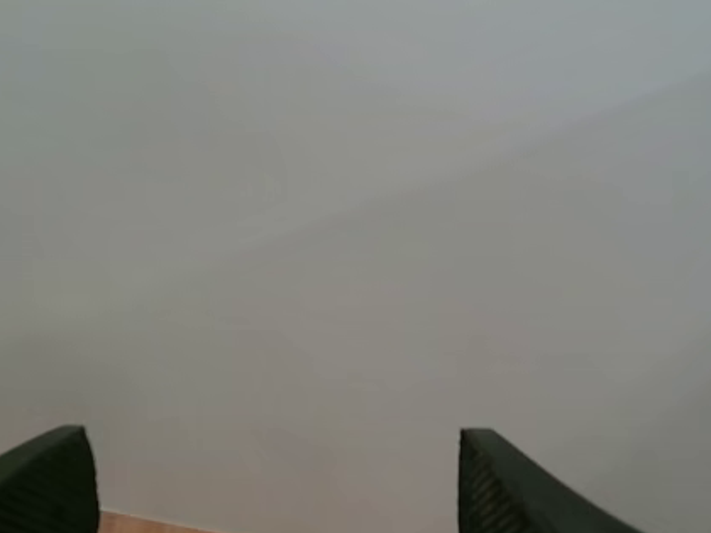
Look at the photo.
**200 millimetres: is the spot at <53, 186> farther than that from the camera? Return a boolean.**
True

**1000 millimetres: is the spot at <241, 493> farther than that from the camera? Return a boolean.**
False

**220 millimetres: is the spot at <258, 259> farther than that from the camera? Return a boolean.**
True

**590 millimetres: is the spot at <327, 66> farther than that from the camera? Return a boolean.**
False

**900 millimetres: is the spot at <552, 156> farther than that from the camera? Return a boolean.**
False

